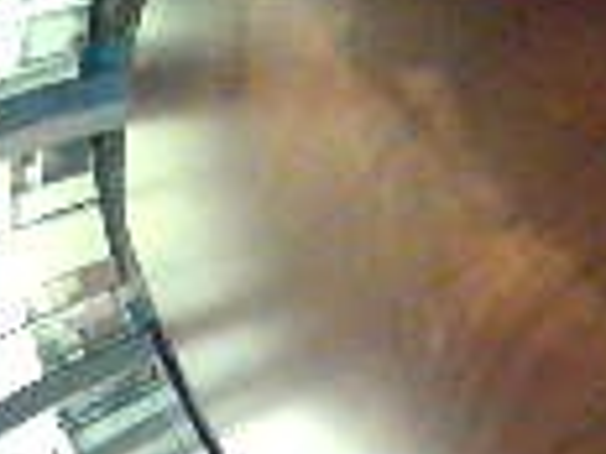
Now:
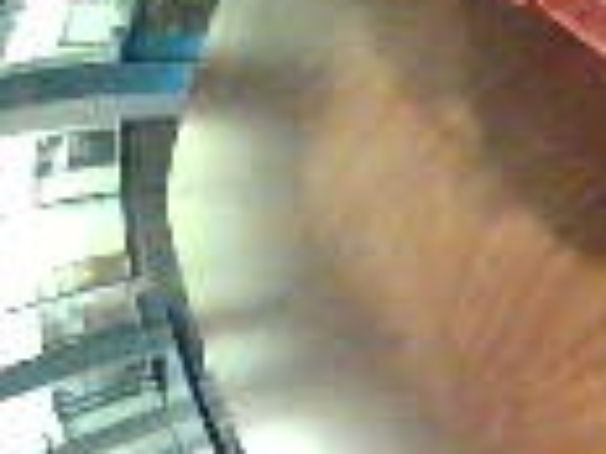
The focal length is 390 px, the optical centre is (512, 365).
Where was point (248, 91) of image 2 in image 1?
[181, 91]
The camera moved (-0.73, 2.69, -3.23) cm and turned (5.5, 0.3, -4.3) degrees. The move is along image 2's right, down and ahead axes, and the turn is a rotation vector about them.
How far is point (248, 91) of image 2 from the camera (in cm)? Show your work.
Match in image 1: (181, 91)
Lens distortion: too large to triangulate
Depth by eye ≈ 22.1 cm
